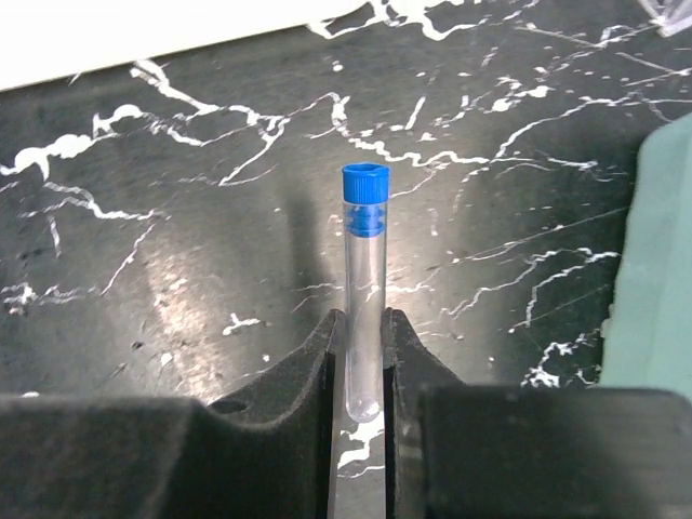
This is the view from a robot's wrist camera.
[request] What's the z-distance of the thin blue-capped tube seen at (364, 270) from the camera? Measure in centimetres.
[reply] ~13.8 cm
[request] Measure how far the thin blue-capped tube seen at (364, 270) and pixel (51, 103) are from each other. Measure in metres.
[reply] ~0.156 m
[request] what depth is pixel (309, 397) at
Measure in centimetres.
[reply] ~7.9 cm
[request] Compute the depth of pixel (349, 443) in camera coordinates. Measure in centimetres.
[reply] ~22.7 cm
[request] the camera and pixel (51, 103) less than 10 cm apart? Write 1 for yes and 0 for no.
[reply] 0
